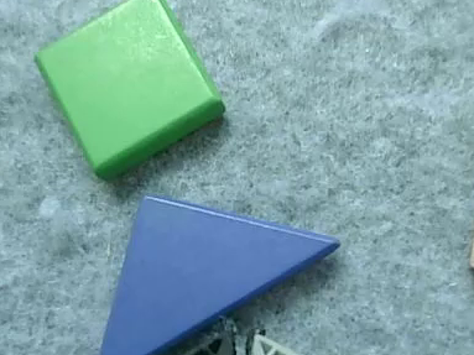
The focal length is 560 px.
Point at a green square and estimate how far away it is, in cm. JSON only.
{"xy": [133, 87], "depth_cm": 13.4}
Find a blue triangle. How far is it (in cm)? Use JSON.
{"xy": [198, 260], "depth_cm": 12.7}
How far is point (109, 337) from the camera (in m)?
0.128
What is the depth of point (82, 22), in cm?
14.7
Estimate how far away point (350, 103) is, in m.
0.138
